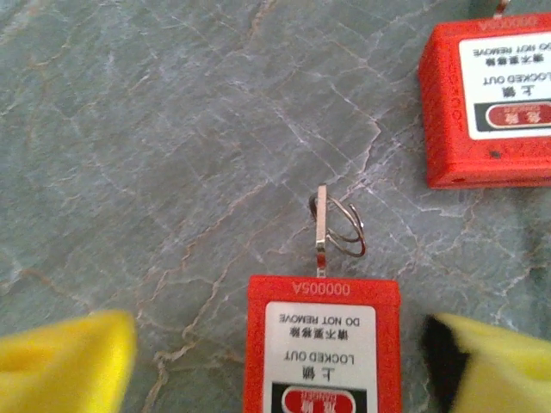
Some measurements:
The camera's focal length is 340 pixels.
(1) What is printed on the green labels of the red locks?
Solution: The labels are white, not green, and they say "DANGER", "LOCKED OUT" and "DO NOT REMOVE".
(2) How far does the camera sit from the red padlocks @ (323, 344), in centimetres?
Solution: 8.3 cm
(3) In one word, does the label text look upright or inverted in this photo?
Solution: Inverted
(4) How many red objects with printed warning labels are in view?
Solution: There are two red objects with warning labels.
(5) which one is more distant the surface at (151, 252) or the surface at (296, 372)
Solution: The surface at (151, 252)
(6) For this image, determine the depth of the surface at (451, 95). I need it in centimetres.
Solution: 9.2 cm
